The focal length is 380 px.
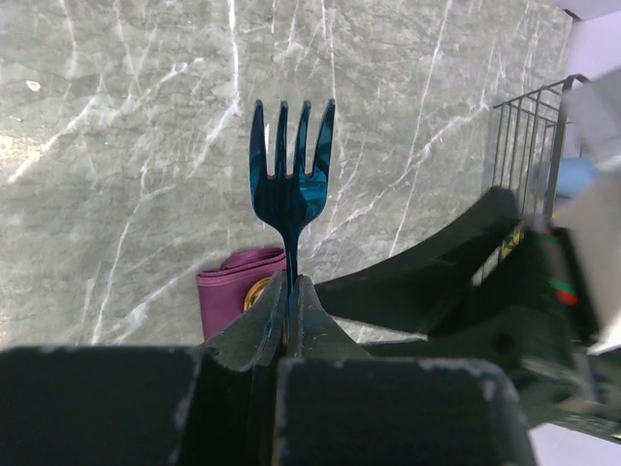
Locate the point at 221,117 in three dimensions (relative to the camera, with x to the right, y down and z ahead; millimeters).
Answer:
(-76, -102, 329)

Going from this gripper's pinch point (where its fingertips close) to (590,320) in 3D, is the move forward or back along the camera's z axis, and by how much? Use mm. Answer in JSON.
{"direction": "back", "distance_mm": 29}

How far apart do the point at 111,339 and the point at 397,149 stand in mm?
358

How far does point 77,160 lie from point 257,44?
181mm

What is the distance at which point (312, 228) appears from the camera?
1.311ft

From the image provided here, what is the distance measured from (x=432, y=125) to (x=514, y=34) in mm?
236

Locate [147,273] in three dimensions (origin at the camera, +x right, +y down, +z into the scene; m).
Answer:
(-0.133, 0.031, 0.310)

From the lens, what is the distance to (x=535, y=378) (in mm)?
105

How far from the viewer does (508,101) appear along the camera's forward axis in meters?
0.54

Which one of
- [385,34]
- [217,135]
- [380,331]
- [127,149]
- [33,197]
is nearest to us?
[33,197]

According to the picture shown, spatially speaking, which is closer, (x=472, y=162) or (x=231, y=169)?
(x=231, y=169)

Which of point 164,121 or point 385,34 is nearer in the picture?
point 164,121

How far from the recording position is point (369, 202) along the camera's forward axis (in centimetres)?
44.1

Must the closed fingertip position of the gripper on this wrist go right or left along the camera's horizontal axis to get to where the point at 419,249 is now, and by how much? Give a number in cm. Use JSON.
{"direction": "right", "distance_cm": 5.9}

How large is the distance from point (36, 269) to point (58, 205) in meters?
0.05

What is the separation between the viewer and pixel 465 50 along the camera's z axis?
50.4cm

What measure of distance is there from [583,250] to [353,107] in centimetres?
31.2

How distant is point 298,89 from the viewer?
0.37 metres

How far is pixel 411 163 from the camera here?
0.47 meters

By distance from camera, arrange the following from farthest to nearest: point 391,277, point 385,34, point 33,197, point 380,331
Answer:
point 380,331, point 385,34, point 33,197, point 391,277

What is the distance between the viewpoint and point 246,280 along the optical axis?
339 millimetres

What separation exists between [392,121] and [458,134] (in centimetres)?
13.0

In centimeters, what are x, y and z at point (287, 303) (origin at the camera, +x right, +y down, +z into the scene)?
(-0.6, 2.0, 11.0)

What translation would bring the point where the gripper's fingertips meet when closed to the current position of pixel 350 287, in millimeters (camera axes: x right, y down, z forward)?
(27, 9, 47)

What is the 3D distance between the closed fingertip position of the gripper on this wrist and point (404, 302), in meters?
0.07

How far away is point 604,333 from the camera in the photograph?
11.5 centimetres

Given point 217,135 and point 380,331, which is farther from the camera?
point 380,331
